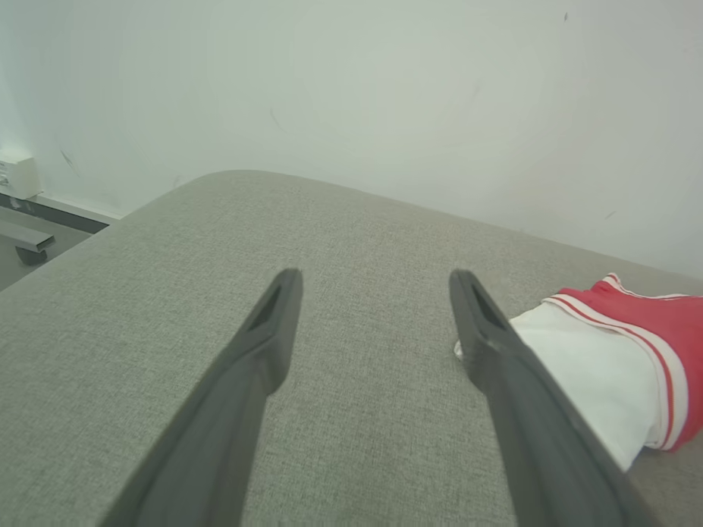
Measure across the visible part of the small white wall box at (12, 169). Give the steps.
Real span ≈ 11.6 cm
Endpoints: (5, 147), (23, 199)
Apparent span = sqrt((23 - 5)^2 + (199 - 147)^2) = 55 px
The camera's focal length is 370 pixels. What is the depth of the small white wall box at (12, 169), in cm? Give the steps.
Distance = focal length * real span / apparent span = 370 * 11.6 / 55 = 78.0 cm
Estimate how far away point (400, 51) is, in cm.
53.7
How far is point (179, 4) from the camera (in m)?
0.566
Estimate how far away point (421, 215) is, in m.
0.429
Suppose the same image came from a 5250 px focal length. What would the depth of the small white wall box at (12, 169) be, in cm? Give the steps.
Distance = focal length * real span / apparent span = 5250 * 11.6 / 55 = 1107.3 cm
